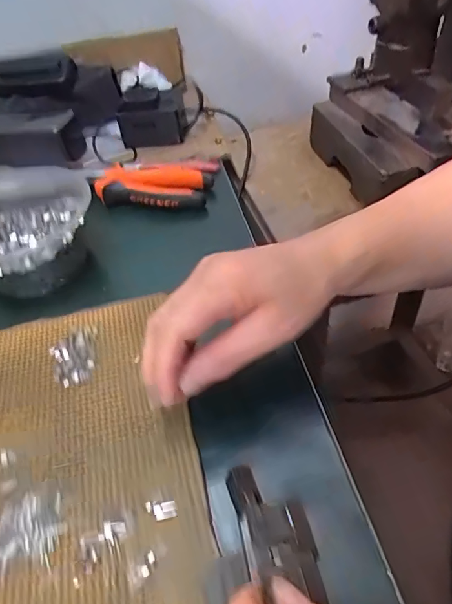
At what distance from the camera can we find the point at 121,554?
0.765 ft

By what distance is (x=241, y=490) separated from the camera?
0.246 m

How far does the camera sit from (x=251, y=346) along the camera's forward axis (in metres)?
0.248

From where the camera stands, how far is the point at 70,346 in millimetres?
332

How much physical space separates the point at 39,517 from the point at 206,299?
155mm

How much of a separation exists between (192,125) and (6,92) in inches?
9.76

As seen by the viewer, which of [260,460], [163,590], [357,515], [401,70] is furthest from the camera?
[401,70]

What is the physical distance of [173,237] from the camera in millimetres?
472

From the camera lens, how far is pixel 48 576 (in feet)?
0.755

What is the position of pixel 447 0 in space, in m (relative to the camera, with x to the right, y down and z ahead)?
(0.177, -0.240, 0.356)

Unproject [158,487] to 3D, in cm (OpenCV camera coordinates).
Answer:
(-3.9, 10.7, 25.6)

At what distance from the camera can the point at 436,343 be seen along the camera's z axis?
1.137 m

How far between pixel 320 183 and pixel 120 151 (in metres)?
0.236

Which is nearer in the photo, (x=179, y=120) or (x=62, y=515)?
(x=62, y=515)

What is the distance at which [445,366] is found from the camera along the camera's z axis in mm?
1153

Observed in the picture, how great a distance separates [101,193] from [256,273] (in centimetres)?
28.6

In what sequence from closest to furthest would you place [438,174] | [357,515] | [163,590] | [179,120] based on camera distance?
[163,590] < [357,515] < [438,174] < [179,120]

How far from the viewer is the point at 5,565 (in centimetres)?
23.6

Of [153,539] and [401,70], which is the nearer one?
[153,539]

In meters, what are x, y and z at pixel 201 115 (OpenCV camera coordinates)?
(-0.032, -0.238, 0.568)

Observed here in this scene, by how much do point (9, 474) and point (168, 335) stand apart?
0.452ft

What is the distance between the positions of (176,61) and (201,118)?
0.244 m

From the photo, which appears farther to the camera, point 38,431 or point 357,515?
point 38,431
